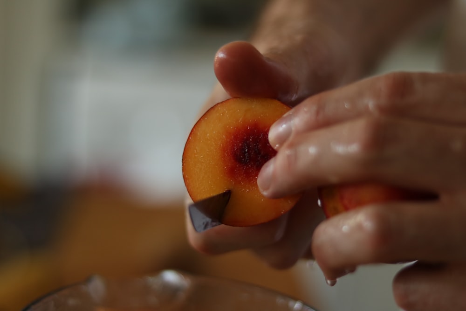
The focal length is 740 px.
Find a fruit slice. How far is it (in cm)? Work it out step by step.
Location: (235, 159)
Endpoints: (232, 98), (237, 225)
Span in the image = sqrt((237 - 232)**2 + (225 - 98)**2) = 127 px
True span ~ 5.3 cm
Distance from the camera = focal length * true span / span in the image = 740 * 5.3 / 127 = 30.9 cm
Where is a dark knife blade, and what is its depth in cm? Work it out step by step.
Location: (209, 211)
Endpoints: (192, 225), (231, 191)
Span in the image = sqrt((231 - 192)**2 + (225 - 191)**2) = 52 px
True span ~ 2.1 cm
Distance from the camera = focal length * true span / span in the image = 740 * 2.1 / 52 = 29.9 cm
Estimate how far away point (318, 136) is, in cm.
27.0
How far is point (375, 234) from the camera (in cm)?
25.6
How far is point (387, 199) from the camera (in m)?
0.268
